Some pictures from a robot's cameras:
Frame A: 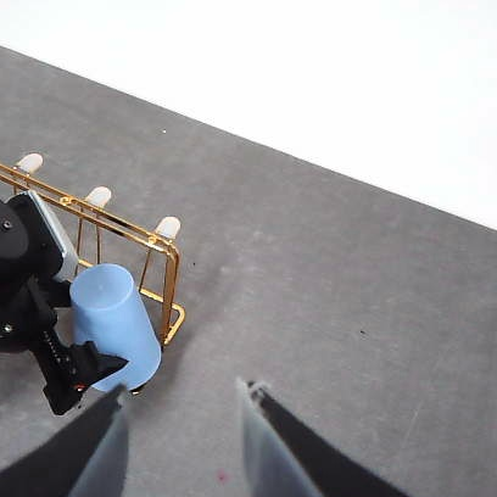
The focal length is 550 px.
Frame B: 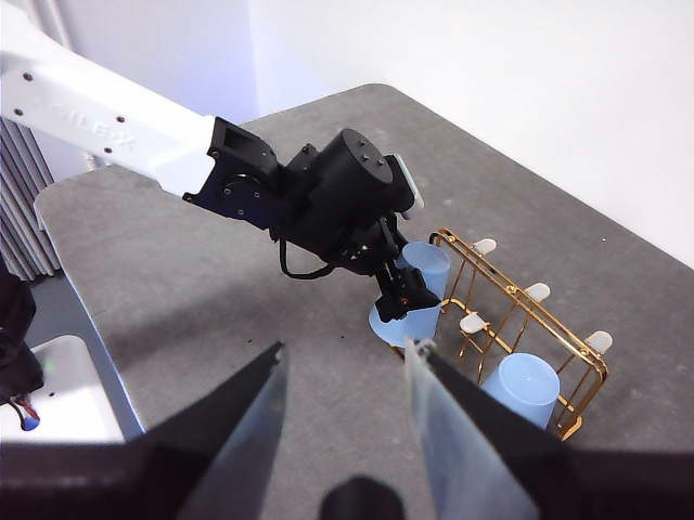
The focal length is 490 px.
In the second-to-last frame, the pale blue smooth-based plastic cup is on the left.
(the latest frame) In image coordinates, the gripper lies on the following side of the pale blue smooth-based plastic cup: left.
